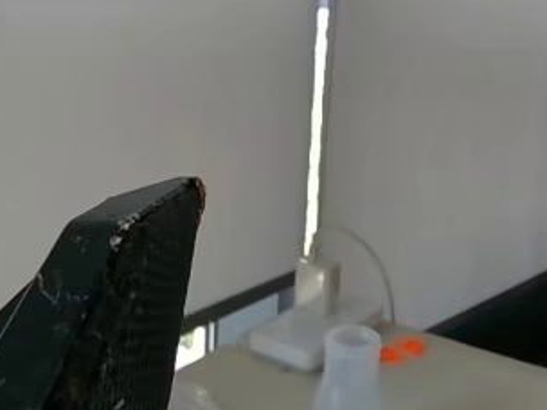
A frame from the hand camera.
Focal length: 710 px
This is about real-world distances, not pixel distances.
As the crow flies, the spot at pixel (126,326) to the spot at pixel (317,268) is eight hundred twenty-nine millimetres.
From the camera's viewpoint, the farther of the spot at pixel (317,268) and the spot at pixel (166,270) is the spot at pixel (317,268).
The estimated depth of the spot at pixel (54,394) from the camera is sixty-five millimetres.
